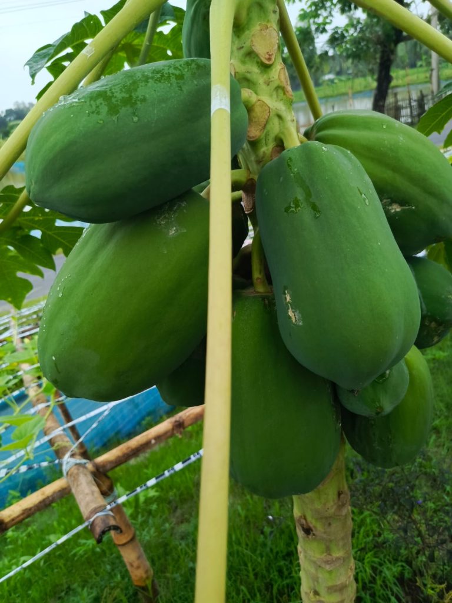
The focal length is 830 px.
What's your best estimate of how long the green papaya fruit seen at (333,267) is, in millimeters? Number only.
228

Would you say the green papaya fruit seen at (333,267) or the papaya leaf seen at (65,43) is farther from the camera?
papaya leaf

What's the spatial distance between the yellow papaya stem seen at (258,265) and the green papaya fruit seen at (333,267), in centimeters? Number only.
13.8

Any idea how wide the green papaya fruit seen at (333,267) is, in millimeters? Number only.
120

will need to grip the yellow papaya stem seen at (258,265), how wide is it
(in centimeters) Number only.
1.4

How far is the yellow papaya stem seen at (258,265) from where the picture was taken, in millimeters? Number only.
889

